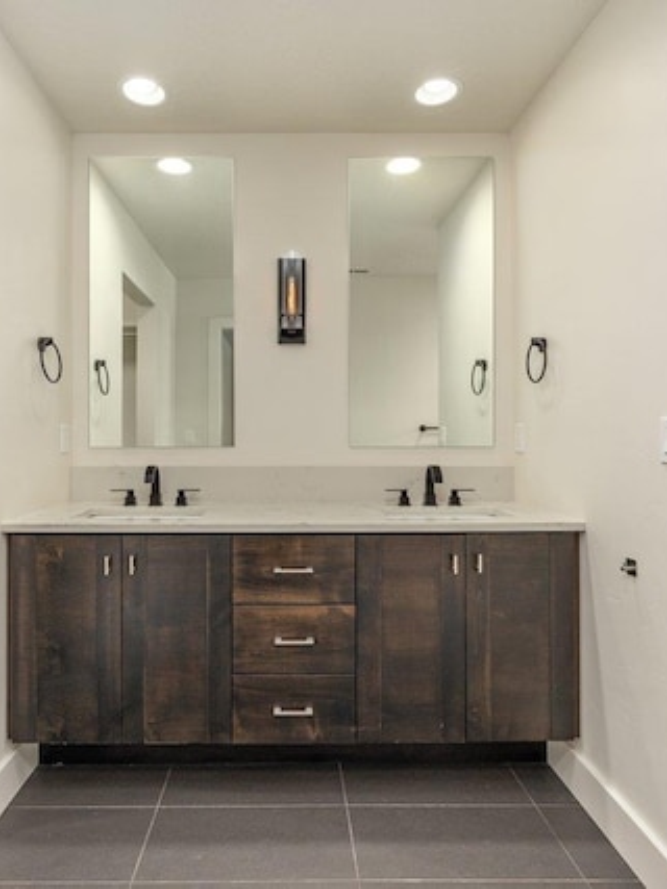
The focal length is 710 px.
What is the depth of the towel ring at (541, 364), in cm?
266.8
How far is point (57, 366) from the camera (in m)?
2.688
